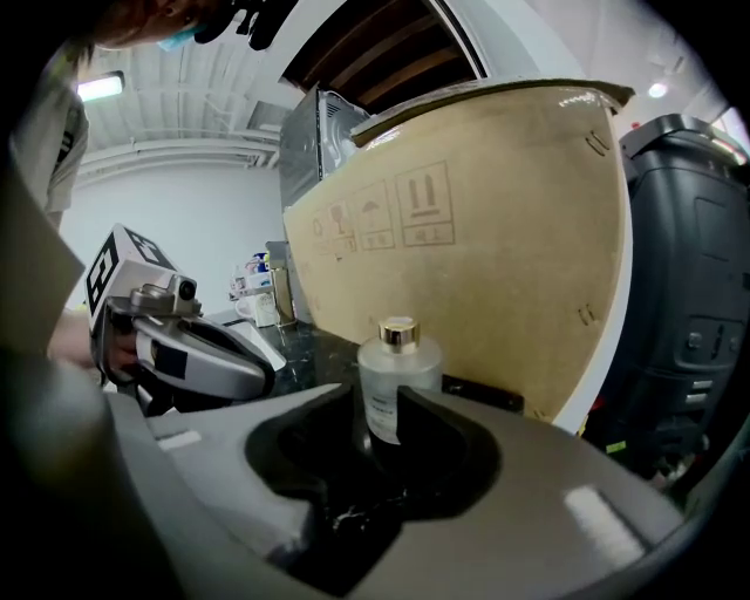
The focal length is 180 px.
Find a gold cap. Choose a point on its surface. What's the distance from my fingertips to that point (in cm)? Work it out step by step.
Where the fingertips would meet: pixel (365, 381), depth ≈ 10.7 cm
Gold cap: pixel (400, 332), depth ≈ 12.1 cm
Ahead = object depth − fingertip depth = 12.1 − 10.7 = 1.4 cm
Right of the fingertips ≈ 2.4 cm
Down from the fingertips ≈ -2.9 cm
Distance = √(ahead² + right² + down²) = √(1.4² + 2.4² + (-2.9)²) = 4.0 cm
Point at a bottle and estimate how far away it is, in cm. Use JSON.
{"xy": [394, 359], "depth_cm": 11.7}
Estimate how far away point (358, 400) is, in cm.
17.6
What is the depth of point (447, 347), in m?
0.187
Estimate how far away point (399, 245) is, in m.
0.176
